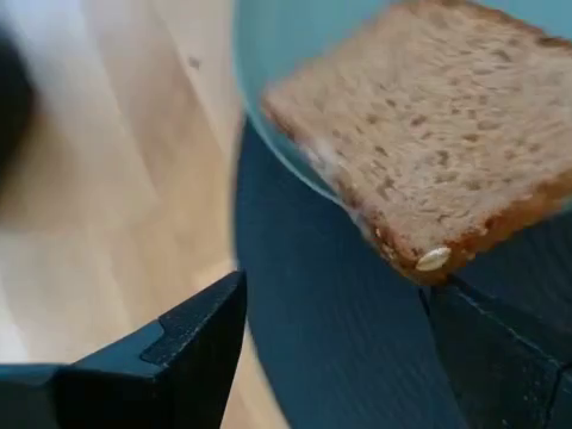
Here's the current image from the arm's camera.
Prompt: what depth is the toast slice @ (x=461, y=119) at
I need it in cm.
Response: 10.9 cm from the camera.

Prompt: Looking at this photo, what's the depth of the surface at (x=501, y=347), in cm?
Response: Maybe 7.0 cm.

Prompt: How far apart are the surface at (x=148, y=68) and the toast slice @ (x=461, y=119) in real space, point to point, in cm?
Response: approx 18.1 cm

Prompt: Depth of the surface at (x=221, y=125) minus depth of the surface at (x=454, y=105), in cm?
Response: I'd say 9.0 cm.

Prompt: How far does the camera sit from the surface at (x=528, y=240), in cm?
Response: It's roughly 14.6 cm from the lens.

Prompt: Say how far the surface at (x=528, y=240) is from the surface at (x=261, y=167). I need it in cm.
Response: Just about 12.0 cm.

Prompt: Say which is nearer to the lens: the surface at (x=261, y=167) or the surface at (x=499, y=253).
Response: The surface at (x=499, y=253).

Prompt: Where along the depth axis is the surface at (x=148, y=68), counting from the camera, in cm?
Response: It's 22.3 cm away.

